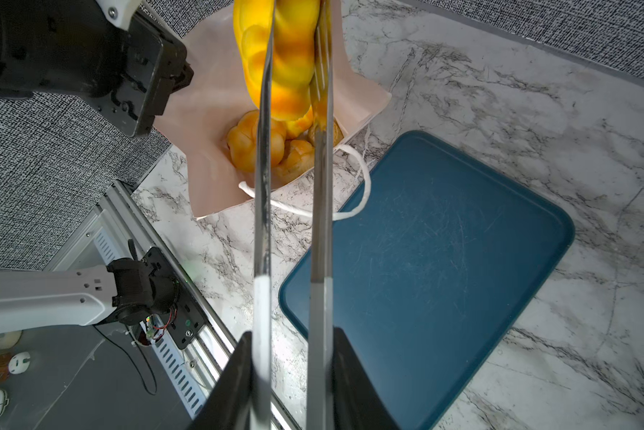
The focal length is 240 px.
To line up with the blue tray at pixel (x=456, y=243), the gripper must shift right.
The distance between the lens and the blue tray at pixel (x=456, y=243) is 37.1 cm.
